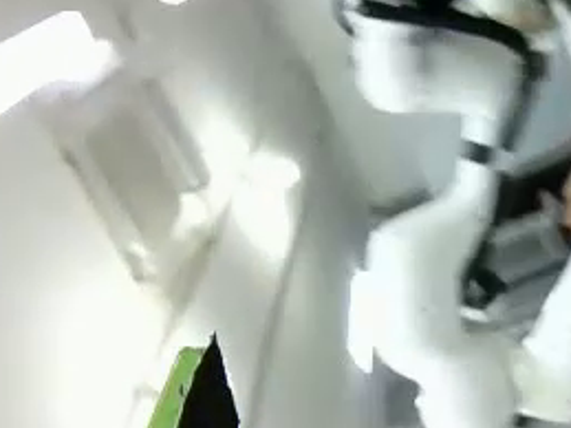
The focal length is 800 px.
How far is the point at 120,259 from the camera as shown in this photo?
9.606ft

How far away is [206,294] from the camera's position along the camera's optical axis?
341.7 centimetres

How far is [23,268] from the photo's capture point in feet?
7.871

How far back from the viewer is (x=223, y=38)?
4760 mm

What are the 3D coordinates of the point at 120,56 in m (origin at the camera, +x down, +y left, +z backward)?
(-0.681, 0.746, -3.491)

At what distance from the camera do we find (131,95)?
3440mm

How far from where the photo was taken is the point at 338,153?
6154 millimetres

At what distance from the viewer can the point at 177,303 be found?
3144 mm

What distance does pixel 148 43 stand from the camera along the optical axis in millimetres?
3801

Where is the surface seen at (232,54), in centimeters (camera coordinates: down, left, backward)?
(-95.9, 33.4, -483.0)

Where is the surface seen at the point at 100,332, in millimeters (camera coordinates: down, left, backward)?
(400, 629, -2664)

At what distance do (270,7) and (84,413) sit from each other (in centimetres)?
413.2

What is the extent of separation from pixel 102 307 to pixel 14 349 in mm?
516

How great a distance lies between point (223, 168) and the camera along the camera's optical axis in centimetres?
409.4
